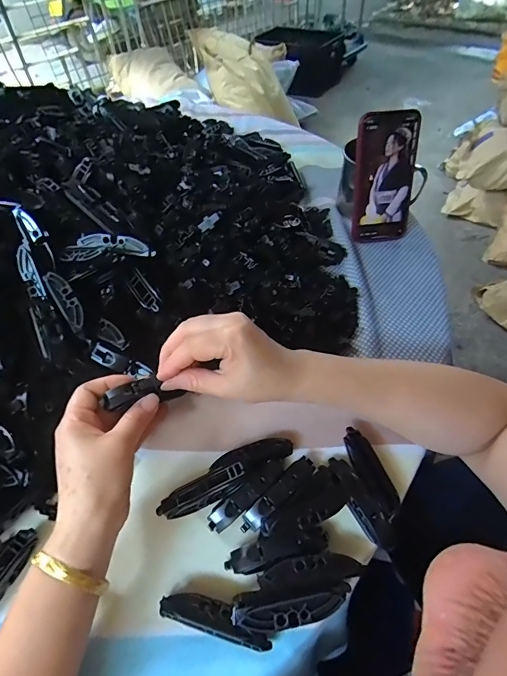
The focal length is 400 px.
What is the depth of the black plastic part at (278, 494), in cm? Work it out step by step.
Edge pixels: (311, 460), (244, 532)
Physical span across the line of sight ≈ 8.3 cm
Apparent span = √((311 - 244)² + (532 - 460)²) = 98 px
Distance from the camera = focal length · physical span / apparent span = 400 · 8.3 / 98 = 33.9 cm
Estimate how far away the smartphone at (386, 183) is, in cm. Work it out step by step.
Edge pixels: (390, 111), (381, 240)
Physical span across the line of sight ≈ 16.7 cm
Apparent span = √((390 - 381)² + (240 - 111)²) = 129 px
Distance from the camera = focal length · physical span / apparent span = 400 · 16.7 / 129 = 51.8 cm
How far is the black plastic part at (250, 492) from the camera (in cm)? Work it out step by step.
Edge pixels: (209, 527), (283, 460)
Physical span across the line of sight ≈ 8.4 cm
Apparent span = √((283 - 209)² + (527 - 460)²) = 100 px
Distance from the camera = focal length · physical span / apparent span = 400 · 8.4 / 100 = 33.6 cm
